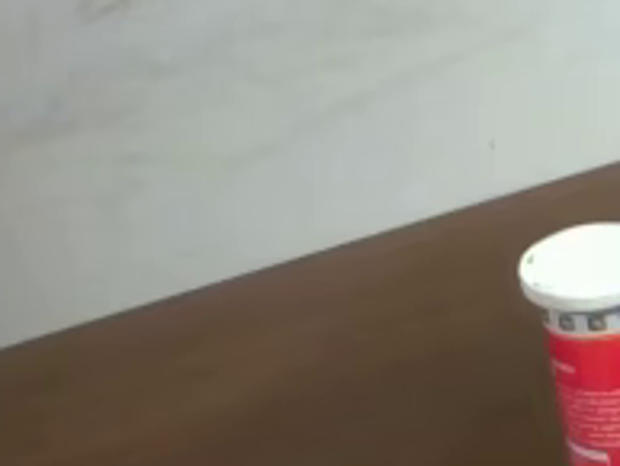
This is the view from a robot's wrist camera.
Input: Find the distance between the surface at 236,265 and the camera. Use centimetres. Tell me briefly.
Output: The camera sees the surface at 236,265 at a depth of 63.6 centimetres.
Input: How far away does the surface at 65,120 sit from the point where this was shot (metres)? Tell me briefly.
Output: The camera sees the surface at 65,120 at a depth of 0.597 metres.
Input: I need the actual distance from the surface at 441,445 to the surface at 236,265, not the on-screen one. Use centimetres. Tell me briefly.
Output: Straight-line distance, the surface at 441,445 to the surface at 236,265: 24.3 centimetres.
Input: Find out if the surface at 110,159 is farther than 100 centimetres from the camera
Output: no
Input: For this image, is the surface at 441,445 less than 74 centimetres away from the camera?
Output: yes
